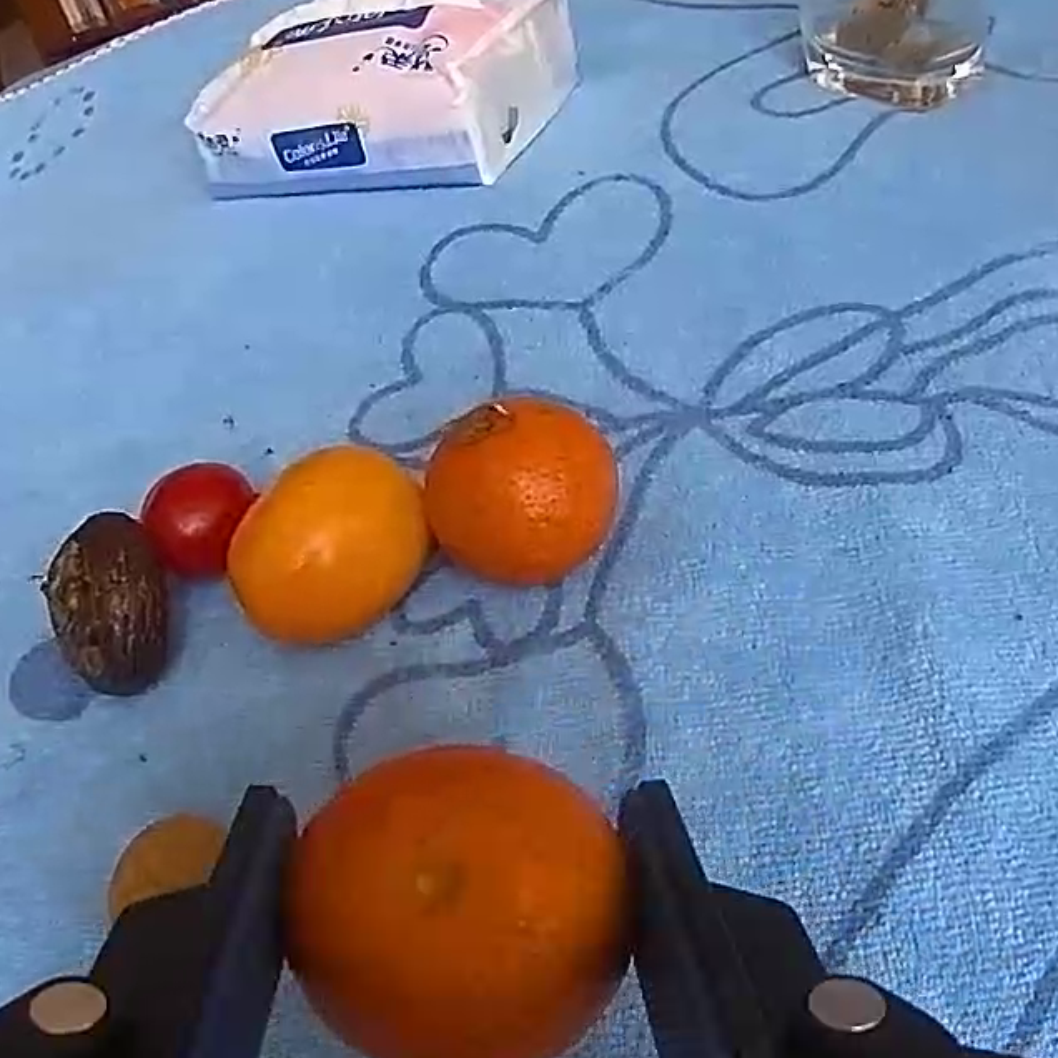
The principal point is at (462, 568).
Taking the camera as the origin, where is the tissue pack? Express it as x, y, z in cm along x forward, y right, z up. (30.6, -0.8, 14.6)
